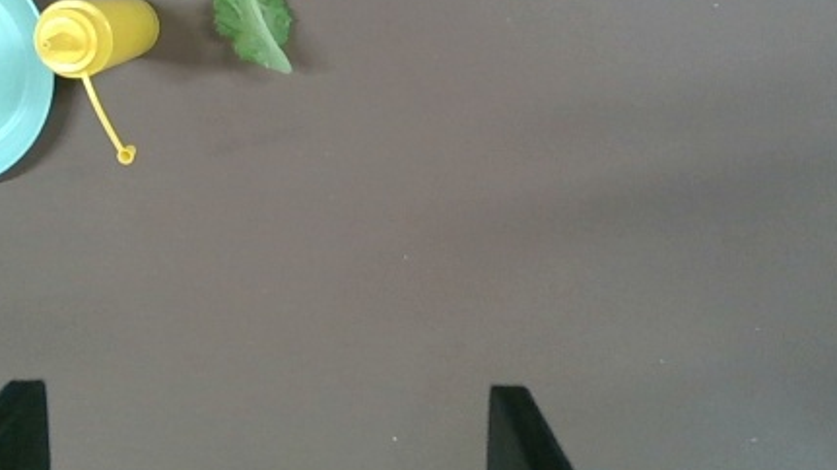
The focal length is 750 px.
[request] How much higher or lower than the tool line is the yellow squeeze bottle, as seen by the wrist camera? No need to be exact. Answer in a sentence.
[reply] In the eye-in-hand camera, the up/down gap between the gripper's aim and the yellow squeeze bottle is 0.08 meters up.
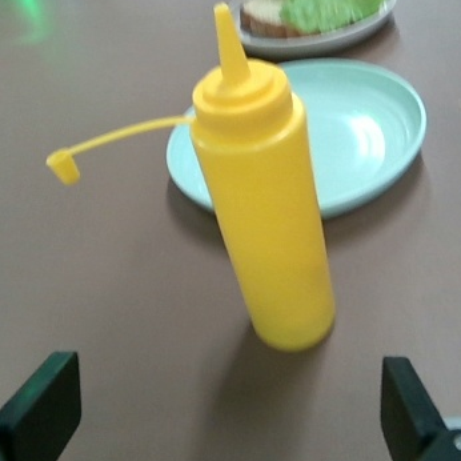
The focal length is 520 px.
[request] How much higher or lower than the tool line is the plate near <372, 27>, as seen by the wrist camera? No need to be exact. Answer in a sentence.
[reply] In the eye-in-hand camera, the up/down gap between the gripper's aim and the plate near <372, 27> is 0.17 meters up.
